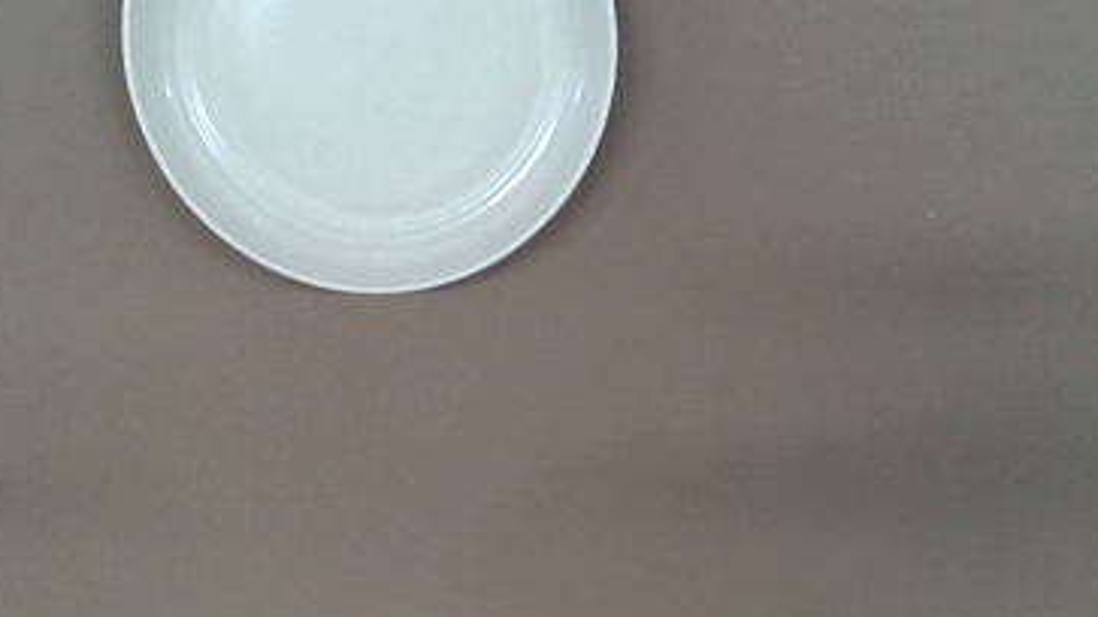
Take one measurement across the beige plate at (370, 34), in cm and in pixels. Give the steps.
Actual span ~ 19.9 cm
Opposite edges: (122, 39), (618, 39)
Apparent span = 618 - 122 = 496 px
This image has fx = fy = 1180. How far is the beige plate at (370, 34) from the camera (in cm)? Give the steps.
Distance from the camera = focal length * actual span / apparent span = 1180 * 19.9 / 496 = 47.3 cm
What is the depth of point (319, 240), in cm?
50.8
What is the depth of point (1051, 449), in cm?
56.0
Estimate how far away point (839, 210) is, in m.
0.52
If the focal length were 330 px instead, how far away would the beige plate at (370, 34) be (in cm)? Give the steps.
Distance from the camera = focal length * actual span / apparent span = 330 * 19.9 / 496 = 13.2 cm
